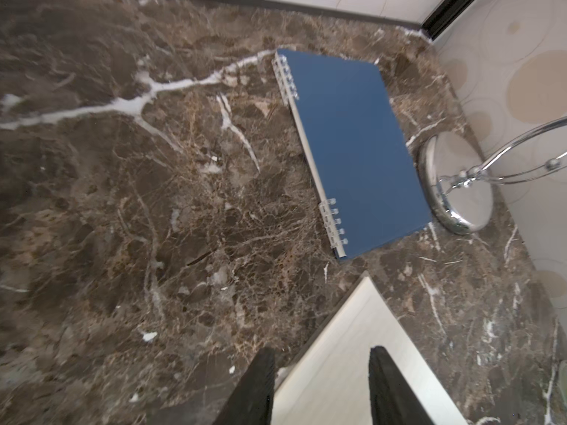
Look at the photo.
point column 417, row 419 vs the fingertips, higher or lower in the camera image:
lower
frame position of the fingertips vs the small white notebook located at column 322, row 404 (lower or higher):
higher
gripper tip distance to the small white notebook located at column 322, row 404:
135 millimetres
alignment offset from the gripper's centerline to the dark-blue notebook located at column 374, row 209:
right: 57 millimetres and down: 23 millimetres
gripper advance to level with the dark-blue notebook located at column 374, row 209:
181 millimetres
